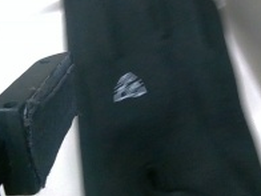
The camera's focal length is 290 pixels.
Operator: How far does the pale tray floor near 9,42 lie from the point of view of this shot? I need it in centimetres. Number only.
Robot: 24.0
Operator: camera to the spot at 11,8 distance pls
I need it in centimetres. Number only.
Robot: 24.6
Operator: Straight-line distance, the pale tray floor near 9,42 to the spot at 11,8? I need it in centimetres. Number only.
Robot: 3.0
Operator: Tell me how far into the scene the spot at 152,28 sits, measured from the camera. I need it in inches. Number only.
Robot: 8.6
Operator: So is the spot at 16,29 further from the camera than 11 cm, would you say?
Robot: yes
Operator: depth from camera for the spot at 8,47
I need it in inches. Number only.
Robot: 9.4
